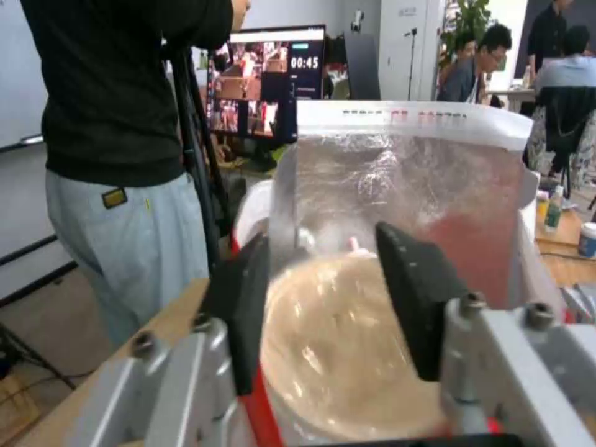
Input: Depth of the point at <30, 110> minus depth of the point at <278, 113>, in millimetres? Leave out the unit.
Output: 639
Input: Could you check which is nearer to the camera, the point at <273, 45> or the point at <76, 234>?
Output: point at <76, 234>
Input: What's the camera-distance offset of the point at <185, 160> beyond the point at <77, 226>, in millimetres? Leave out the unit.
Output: 216
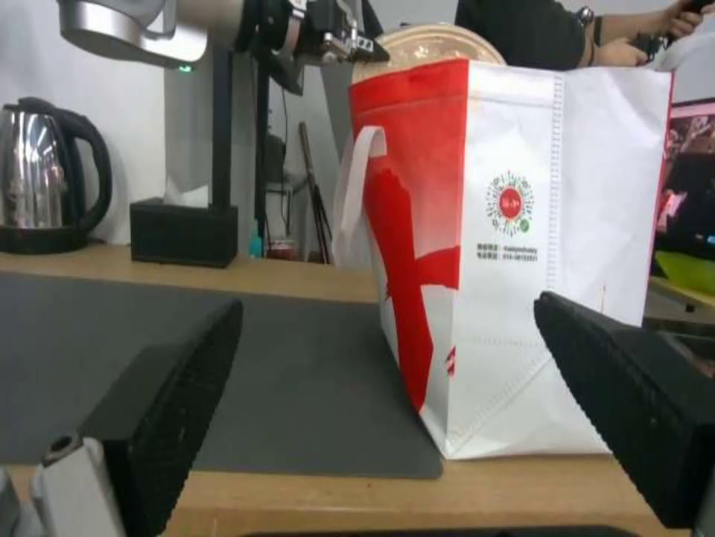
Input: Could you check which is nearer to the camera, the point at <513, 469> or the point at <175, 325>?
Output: point at <513, 469>
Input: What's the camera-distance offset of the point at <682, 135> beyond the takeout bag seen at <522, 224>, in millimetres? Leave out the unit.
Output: 924
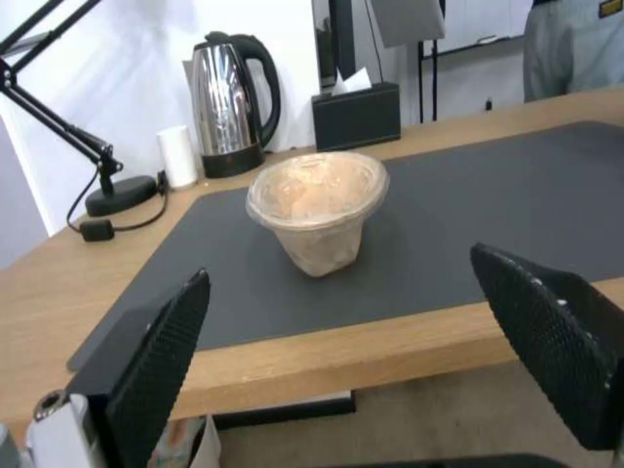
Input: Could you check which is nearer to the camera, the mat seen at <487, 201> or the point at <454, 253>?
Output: point at <454, 253>
